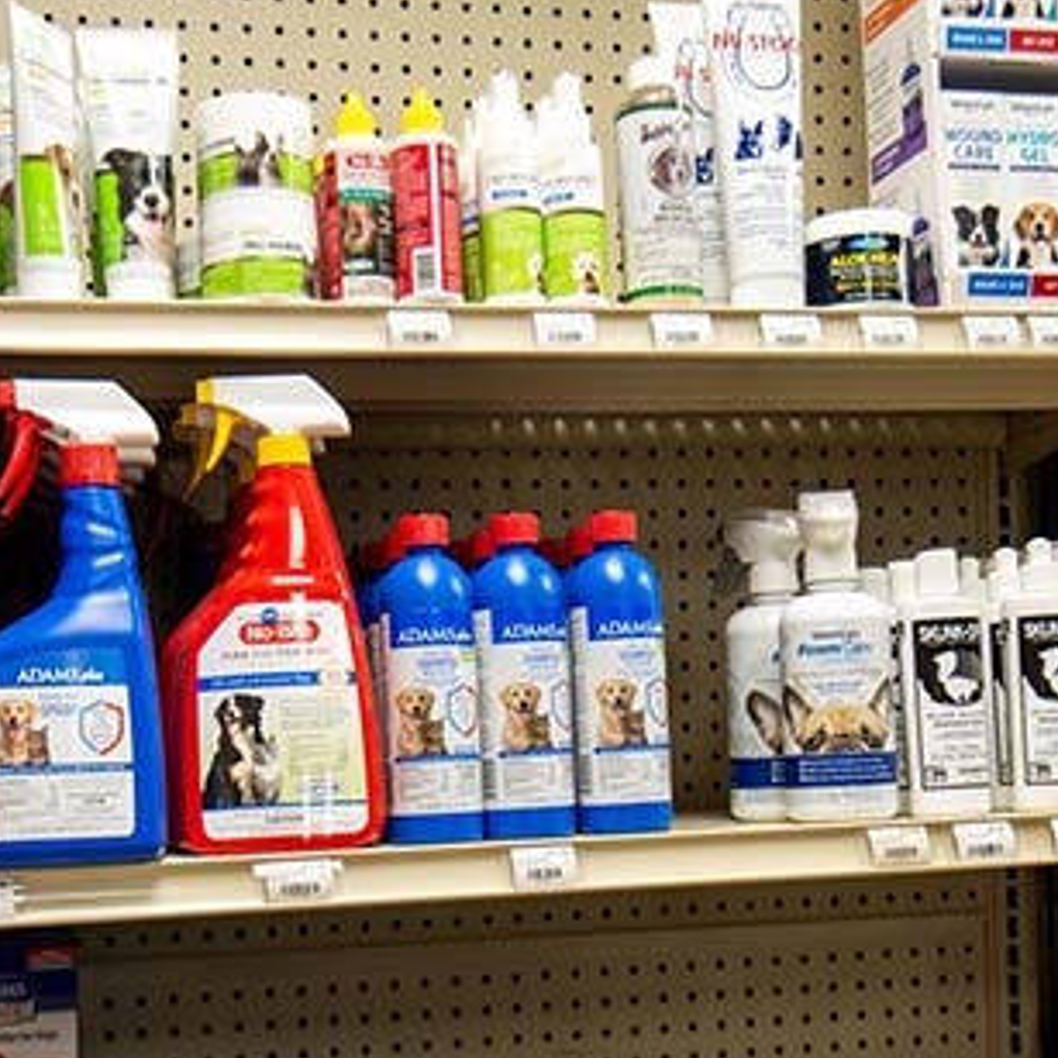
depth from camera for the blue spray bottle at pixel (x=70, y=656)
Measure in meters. I'd estimate 1.22 m.
